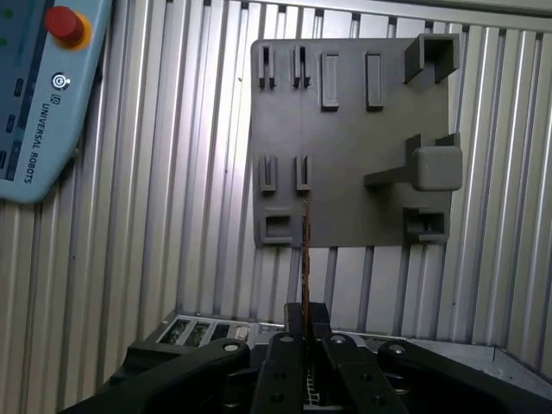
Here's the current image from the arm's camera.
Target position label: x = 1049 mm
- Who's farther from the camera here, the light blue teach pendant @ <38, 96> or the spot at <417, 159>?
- The light blue teach pendant @ <38, 96>.
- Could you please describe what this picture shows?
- A black gripper reaches toward a grey plate with several raised holders on a ridged metal surface, with part of a light blue Universal Robots control pendant at the upper left.
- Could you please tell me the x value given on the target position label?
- The target position label gives x as 1049 mm.
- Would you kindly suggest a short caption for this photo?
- Robot gripper at a grey fixture
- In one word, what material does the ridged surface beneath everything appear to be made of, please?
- Metal
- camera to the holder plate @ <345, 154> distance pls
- 0.353 m.
